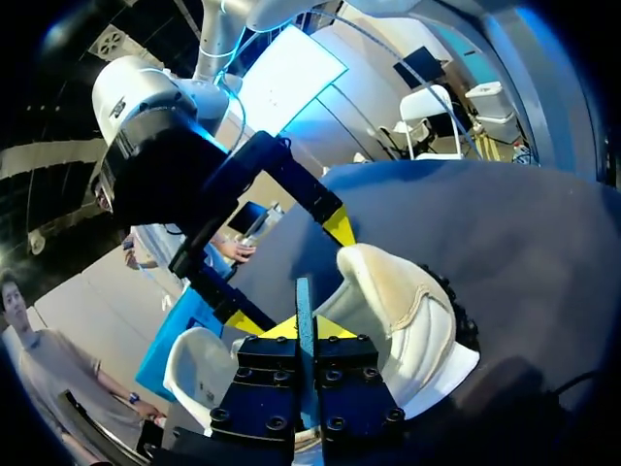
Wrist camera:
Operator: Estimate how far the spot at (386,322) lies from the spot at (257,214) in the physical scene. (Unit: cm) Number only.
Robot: 201.1
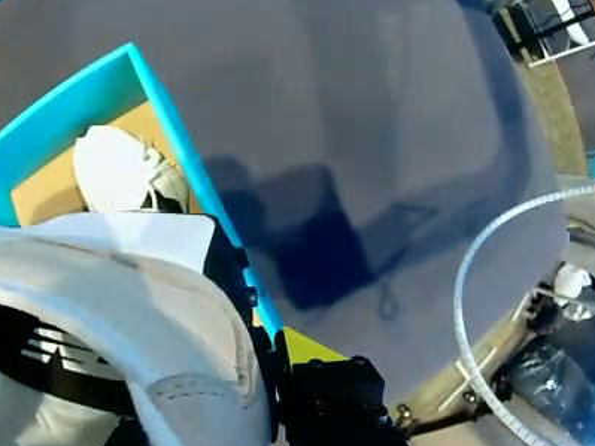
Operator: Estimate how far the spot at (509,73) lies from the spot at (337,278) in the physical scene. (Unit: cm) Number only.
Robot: 53.0
